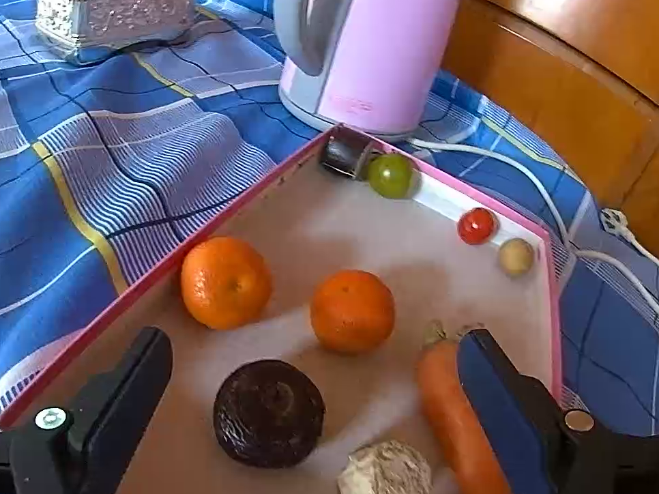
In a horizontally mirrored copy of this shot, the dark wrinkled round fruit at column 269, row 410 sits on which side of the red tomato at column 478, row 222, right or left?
Right.
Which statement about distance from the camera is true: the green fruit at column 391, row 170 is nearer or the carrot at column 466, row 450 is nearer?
The carrot is nearer.
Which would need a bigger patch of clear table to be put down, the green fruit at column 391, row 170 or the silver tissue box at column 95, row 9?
The silver tissue box.
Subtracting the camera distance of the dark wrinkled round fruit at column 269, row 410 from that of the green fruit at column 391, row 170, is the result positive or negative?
Positive.
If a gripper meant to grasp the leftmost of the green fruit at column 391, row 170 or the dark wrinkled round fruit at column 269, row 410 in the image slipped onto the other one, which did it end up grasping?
The green fruit.
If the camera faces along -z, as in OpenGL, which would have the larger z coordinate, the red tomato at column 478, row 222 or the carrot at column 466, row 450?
The carrot.
